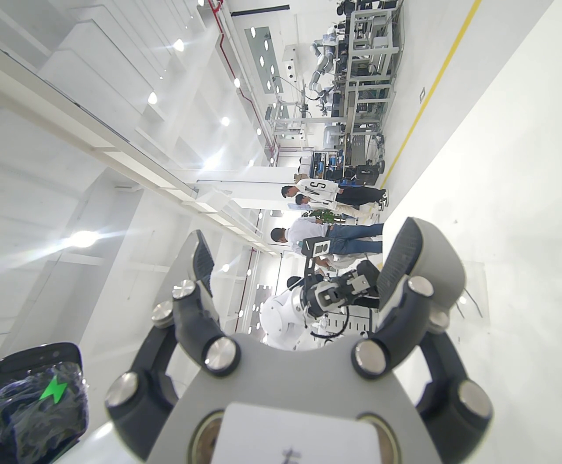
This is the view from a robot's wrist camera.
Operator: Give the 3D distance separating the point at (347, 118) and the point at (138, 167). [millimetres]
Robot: ~5705 mm.
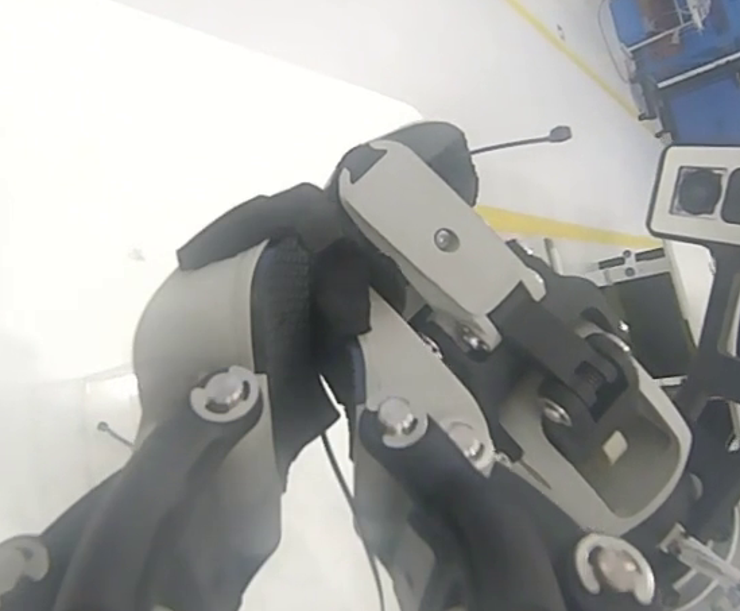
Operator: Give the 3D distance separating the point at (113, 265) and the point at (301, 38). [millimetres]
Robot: ~1572 mm.
